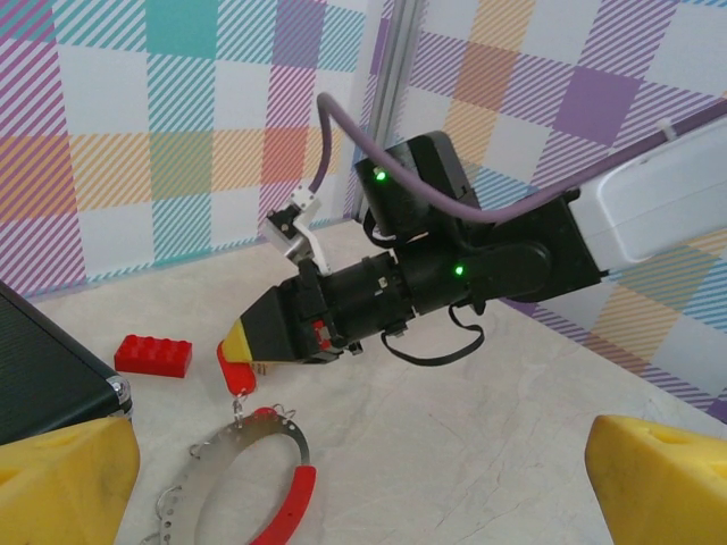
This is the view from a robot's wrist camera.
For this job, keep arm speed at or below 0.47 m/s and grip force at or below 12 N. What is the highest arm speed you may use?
0.47 m/s
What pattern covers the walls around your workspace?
The walls have a multicolored plaid pattern of solid and diagonally striped squares on white.
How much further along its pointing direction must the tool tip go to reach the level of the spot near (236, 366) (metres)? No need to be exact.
0.22 m
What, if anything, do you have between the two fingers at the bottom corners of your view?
Nothing, they are open and empty.
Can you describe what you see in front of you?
A black and white robot arm with a purple cable reaches in from the right, its yellow-tipped gripper at a red piece linked to a curved metal object with a red strip. A red toy brick lies on the pale surface nearby, and part of a black object with a metal fitting is at the left. Colorful patterned walls stand behind the work area.
